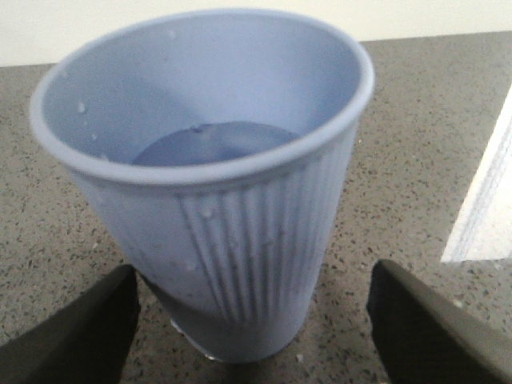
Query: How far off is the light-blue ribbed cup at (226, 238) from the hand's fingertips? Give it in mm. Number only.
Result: 44
